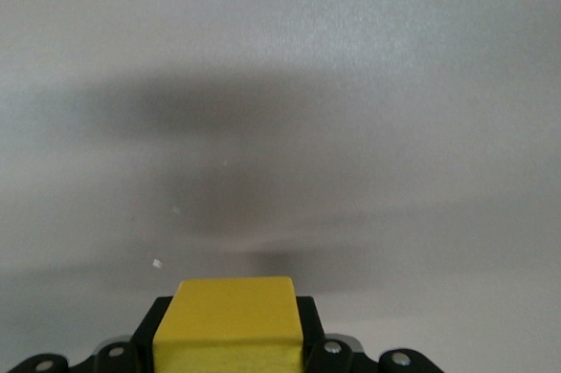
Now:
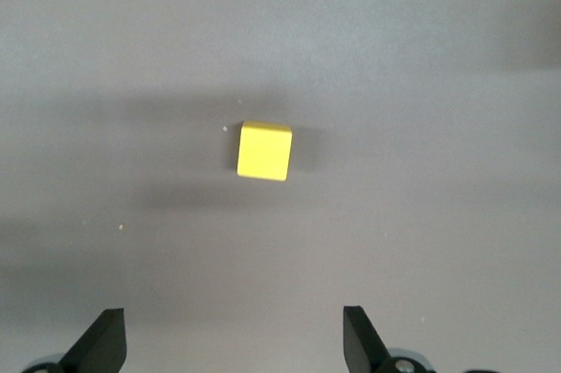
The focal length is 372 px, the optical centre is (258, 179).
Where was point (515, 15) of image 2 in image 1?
out of view
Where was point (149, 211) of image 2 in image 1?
out of view
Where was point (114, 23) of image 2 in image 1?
out of view
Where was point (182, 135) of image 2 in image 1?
[77, 283]
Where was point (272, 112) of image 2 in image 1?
[240, 224]
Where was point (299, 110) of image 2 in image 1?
[294, 214]
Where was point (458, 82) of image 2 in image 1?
out of view
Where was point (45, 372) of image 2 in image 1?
on the gripper
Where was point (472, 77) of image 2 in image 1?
out of view
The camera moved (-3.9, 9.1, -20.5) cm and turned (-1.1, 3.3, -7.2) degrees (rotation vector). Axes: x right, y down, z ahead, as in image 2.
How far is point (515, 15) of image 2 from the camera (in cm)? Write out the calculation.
Same point in image 1: out of view, so can't triangulate
Depth ~ 37.0 cm
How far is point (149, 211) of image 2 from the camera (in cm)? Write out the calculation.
Same point in image 1: out of view, so can't triangulate
Depth ~ 43.9 cm
